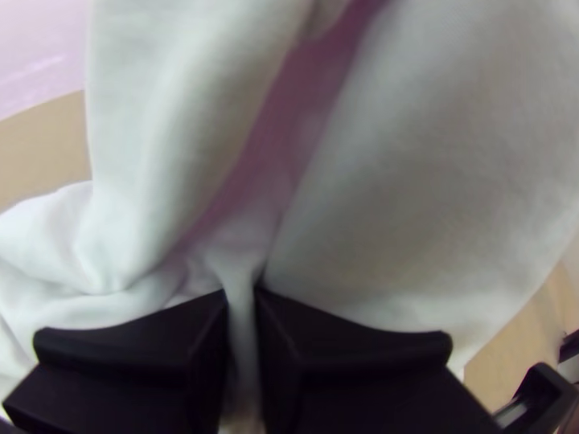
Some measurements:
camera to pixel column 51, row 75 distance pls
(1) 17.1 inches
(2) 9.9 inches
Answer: 2
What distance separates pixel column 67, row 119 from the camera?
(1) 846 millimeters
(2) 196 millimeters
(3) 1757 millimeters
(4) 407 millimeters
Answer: 2
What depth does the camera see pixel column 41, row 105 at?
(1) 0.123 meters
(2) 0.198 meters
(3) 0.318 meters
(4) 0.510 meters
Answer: 2
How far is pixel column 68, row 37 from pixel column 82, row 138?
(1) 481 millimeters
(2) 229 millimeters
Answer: 2
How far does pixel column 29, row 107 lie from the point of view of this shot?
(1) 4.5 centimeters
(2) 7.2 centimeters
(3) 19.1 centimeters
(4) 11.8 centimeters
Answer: 3
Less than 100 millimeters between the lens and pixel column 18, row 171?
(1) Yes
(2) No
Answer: 2
